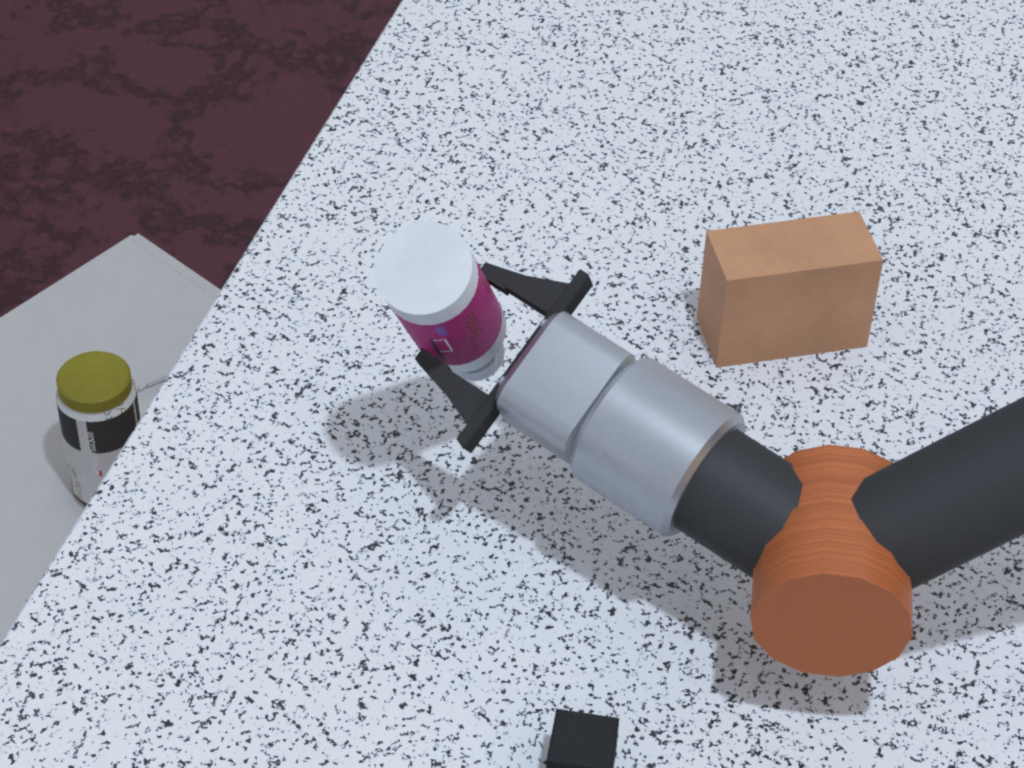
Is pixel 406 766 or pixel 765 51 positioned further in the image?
pixel 765 51

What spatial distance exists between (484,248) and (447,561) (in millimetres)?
236

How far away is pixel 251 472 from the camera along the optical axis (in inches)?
45.20

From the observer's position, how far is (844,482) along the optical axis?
1001 millimetres

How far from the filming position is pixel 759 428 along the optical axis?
117.8 cm

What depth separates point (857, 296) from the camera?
1.19 metres

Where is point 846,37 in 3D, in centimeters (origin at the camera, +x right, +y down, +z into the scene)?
(21.6, -22.3, 142.6)

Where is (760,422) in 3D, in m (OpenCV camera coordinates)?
(0.133, 0.021, 1.182)

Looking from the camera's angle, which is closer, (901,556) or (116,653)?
(901,556)

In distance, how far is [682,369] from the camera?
3.965ft

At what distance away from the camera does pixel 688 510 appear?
3.331 feet

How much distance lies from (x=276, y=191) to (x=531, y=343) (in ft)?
5.73

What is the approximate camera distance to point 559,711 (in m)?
1.01

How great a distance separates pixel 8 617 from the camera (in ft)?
5.67

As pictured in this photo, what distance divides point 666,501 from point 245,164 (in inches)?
73.08

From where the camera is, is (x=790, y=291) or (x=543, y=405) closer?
(x=543, y=405)

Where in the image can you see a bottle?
(443, 298)

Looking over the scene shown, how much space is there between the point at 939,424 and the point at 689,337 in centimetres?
14.5
